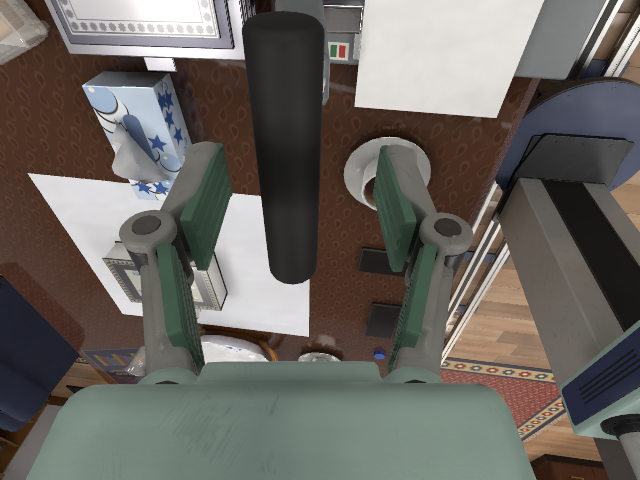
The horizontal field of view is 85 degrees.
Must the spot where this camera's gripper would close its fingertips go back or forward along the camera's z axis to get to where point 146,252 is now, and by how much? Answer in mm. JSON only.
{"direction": "back", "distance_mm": 39}

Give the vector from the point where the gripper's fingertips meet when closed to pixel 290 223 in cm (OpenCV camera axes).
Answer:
(-0.5, 1.4, 0.5)

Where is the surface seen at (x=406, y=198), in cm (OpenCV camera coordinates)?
(2.8, -1.3, 11.2)

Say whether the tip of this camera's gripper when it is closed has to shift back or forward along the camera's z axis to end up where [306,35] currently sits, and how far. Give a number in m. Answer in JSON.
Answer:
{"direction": "back", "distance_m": 0.040}

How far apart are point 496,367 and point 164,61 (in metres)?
2.78

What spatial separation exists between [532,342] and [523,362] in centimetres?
27.2

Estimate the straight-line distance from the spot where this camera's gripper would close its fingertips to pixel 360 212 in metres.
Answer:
0.53

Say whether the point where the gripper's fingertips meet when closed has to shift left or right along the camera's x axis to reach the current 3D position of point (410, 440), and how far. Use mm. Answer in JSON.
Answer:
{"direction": "right", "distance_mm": 20}

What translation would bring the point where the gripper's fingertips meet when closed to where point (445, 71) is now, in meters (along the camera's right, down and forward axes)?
(0.163, -0.189, 0.301)

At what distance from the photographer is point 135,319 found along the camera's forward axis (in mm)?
1061

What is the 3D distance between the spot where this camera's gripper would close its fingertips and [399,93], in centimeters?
38.6

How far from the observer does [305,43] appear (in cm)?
9.5

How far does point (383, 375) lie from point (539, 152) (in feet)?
2.76

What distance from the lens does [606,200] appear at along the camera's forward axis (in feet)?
3.45

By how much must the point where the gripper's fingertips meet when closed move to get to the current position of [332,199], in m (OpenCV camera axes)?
(0.030, -0.054, 0.510)

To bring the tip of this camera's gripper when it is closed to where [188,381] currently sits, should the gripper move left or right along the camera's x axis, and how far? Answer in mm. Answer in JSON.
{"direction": "left", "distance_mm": 19}

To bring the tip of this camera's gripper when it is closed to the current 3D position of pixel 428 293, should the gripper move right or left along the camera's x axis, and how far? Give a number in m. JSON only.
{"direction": "right", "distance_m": 0.033}

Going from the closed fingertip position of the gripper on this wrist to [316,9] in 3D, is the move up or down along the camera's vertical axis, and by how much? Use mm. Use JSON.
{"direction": "up", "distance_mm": 152}

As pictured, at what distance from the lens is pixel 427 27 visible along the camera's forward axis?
405 mm

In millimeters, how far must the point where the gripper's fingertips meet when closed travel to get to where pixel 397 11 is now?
367
